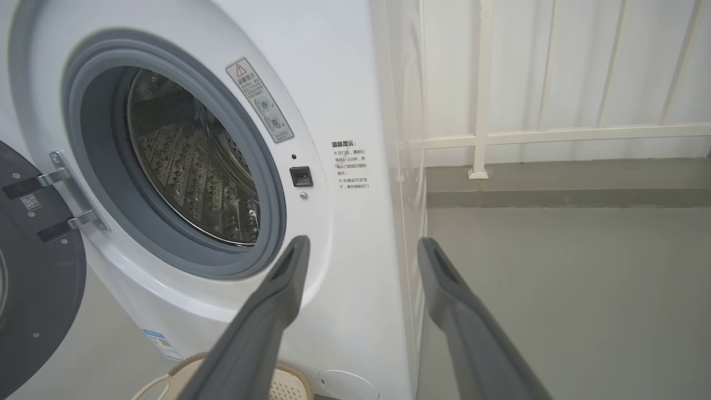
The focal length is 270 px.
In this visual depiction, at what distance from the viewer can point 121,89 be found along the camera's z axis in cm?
35.7

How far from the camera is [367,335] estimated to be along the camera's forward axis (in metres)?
0.36

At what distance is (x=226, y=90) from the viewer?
0.26 m

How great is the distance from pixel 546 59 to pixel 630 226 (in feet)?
1.84

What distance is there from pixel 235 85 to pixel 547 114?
102.6cm

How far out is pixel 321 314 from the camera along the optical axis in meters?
0.36

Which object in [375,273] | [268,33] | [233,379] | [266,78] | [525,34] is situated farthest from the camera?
[525,34]

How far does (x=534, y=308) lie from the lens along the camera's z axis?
605mm

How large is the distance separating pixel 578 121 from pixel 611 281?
21.51 inches

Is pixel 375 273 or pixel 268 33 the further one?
pixel 375 273

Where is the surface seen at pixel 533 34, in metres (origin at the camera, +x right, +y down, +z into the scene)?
(0.551, -0.514, 0.815)

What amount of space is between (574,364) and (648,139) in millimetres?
920

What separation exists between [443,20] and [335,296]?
2.979ft

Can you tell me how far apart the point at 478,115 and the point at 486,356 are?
39.40 inches

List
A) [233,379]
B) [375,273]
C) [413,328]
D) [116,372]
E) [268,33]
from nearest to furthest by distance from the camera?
[233,379] < [268,33] < [375,273] < [413,328] < [116,372]

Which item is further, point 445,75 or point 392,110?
point 445,75

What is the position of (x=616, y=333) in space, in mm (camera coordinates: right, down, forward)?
(518, 261, 514)

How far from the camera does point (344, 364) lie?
408mm

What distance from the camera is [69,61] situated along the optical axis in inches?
11.49

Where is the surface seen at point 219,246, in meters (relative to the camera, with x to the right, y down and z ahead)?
(-0.230, 0.078, 0.465)

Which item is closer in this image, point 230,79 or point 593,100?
point 230,79

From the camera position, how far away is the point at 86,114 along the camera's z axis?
0.34 meters

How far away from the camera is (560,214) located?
0.89 m
